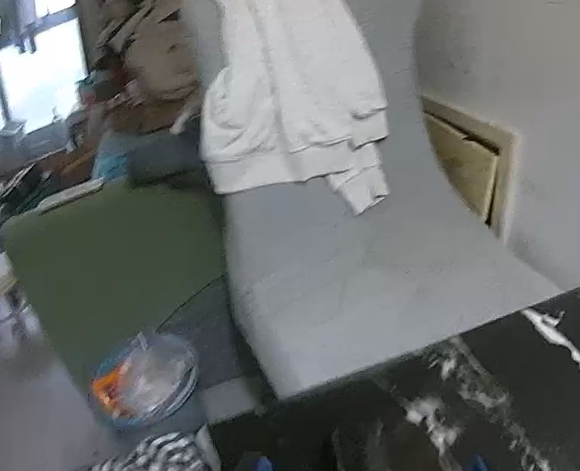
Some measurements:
what is distance of the point at (208,129) to the camera
Report lengths in m. A rough figure will do. Tell me briefly.
0.70 metres or so.
Is it the case that the point at (270,43) lies farther from the camera than the point at (76,124)?
Nope.
From the point at (40,51), how far is the point at (208,129)? Report lengths in m. A rough figure will do. Answer in a sentence.
It's about 3.82 metres.
Does the camera see the point at (283,361) from a shorter distance than the point at (422,409)?
Nope.
depth of the point at (209,134)
Report lengths in m. A rough figure will do. Tell me briefly.
Roughly 0.70 metres.
